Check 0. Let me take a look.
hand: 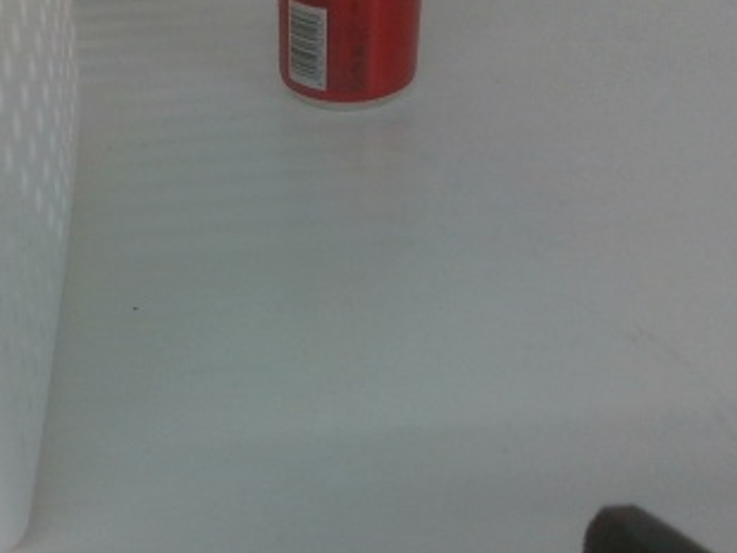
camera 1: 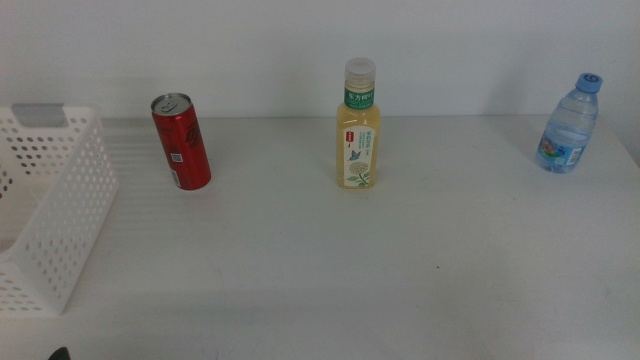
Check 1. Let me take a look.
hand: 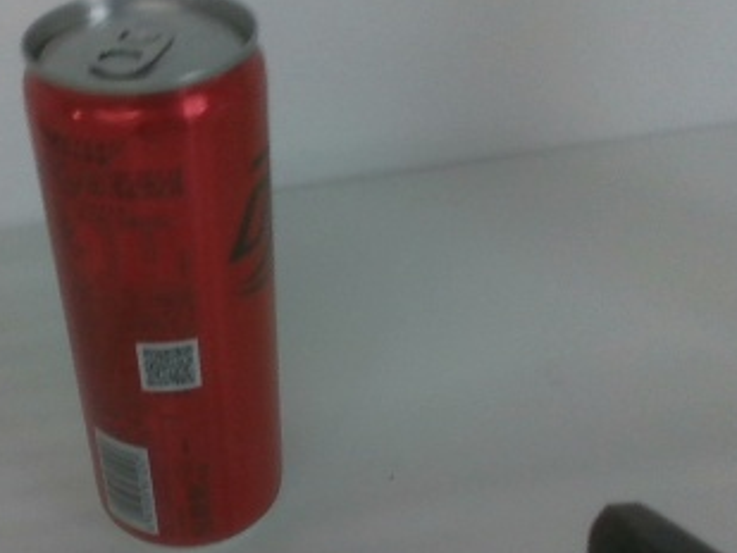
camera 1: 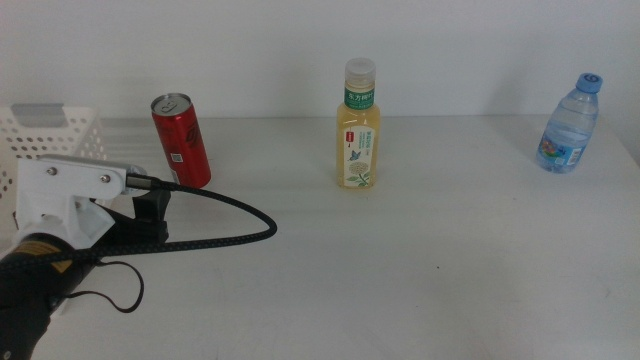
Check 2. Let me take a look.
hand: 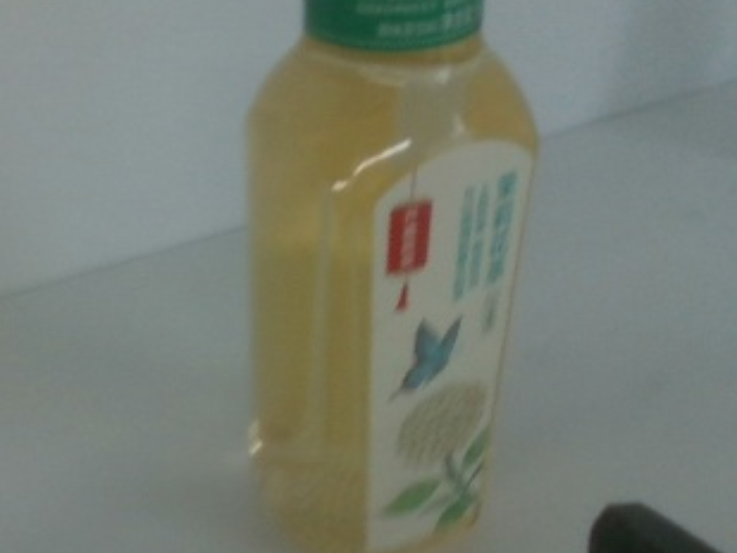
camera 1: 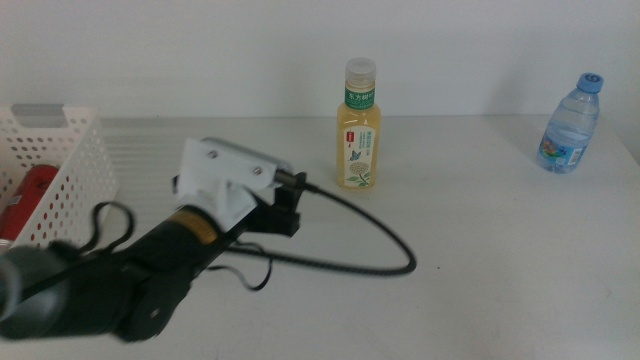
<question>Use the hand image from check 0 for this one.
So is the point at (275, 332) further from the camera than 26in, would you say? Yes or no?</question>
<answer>no</answer>
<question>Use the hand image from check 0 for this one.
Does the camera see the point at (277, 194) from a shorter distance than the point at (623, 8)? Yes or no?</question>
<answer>yes</answer>
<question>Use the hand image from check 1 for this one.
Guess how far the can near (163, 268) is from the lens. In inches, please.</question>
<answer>9.2</answer>
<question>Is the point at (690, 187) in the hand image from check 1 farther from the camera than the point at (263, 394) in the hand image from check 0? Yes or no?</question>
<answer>yes</answer>
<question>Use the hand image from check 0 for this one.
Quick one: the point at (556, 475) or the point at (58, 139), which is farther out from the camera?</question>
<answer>point at (58, 139)</answer>
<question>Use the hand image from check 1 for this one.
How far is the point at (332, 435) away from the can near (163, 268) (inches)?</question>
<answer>5.3</answer>
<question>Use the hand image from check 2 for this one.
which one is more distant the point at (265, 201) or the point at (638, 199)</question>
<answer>point at (638, 199)</answer>
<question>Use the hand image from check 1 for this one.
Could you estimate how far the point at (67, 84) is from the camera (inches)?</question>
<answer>8.3</answer>
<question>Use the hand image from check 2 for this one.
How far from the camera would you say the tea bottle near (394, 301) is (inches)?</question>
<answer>9.7</answer>
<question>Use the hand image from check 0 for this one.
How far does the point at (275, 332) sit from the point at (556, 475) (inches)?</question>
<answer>3.8</answer>
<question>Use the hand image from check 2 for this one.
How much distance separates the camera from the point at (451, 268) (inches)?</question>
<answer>9.8</answer>
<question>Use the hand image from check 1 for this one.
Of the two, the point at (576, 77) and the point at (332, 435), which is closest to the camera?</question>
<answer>point at (332, 435)</answer>
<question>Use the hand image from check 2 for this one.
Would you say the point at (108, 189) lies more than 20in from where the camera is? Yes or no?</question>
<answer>no</answer>
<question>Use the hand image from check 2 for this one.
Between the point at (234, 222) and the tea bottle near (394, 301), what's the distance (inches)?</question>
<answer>9.6</answer>
